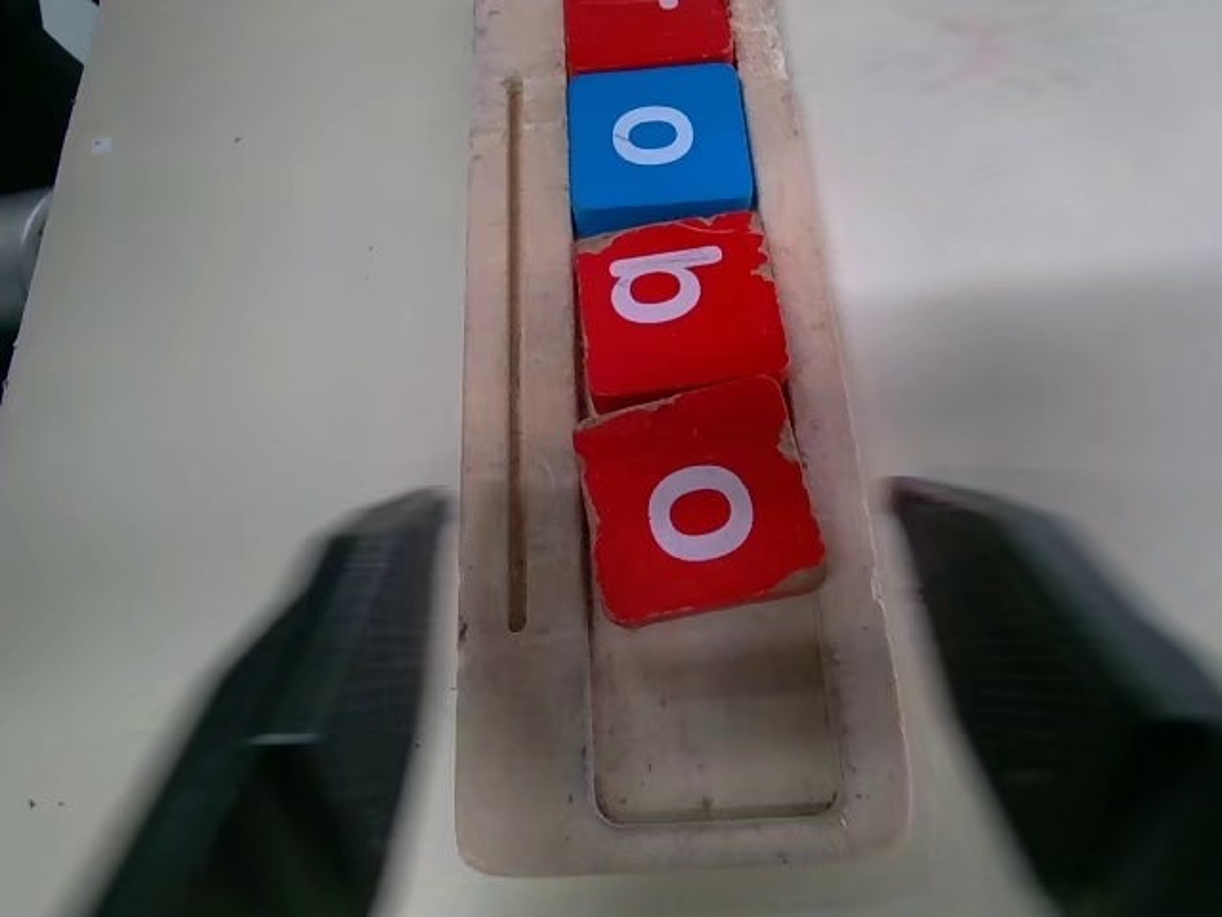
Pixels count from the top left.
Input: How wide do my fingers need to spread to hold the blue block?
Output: About 0.032 meters.
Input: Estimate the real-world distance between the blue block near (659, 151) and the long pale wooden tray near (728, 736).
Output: About 0.099 meters.
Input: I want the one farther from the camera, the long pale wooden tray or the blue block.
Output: The blue block.
